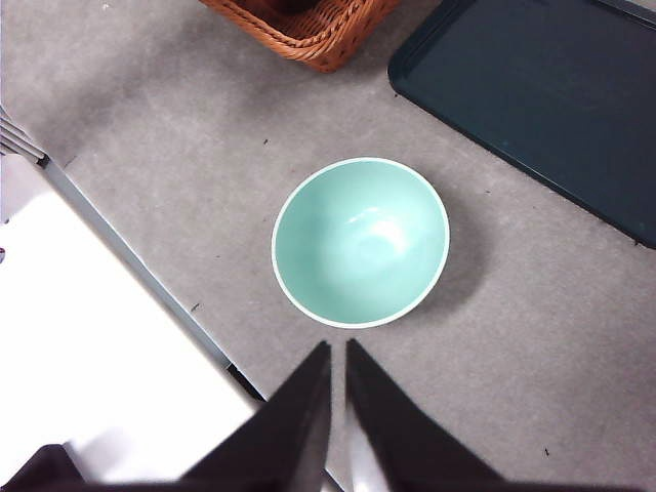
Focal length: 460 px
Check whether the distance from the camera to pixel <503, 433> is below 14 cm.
No
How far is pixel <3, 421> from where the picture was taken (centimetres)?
It's about 38.7 cm away.
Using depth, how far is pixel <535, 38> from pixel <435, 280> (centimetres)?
Around 23.5 cm, point to point.
